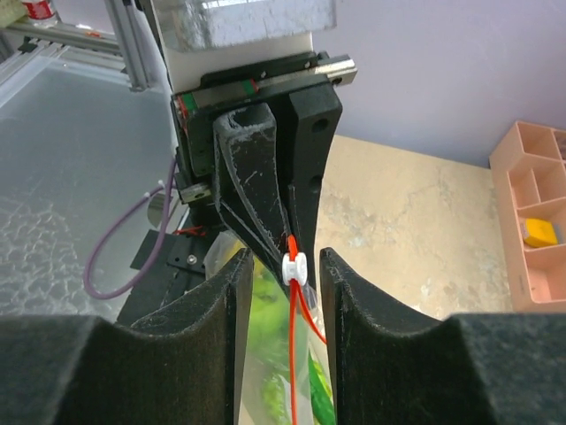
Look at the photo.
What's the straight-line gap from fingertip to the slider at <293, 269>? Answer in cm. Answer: 2.0 centimetres
